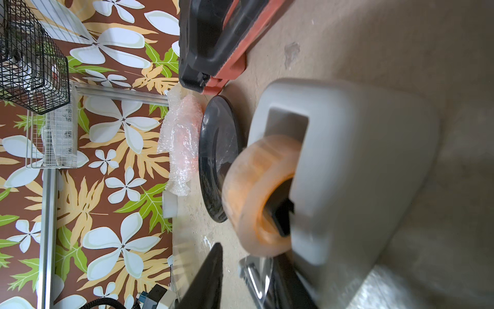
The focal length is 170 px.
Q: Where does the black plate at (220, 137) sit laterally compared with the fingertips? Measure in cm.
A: 3.6cm to the left, more or less.
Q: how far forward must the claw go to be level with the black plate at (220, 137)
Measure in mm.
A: The black plate at (220, 137) is 160mm ahead.
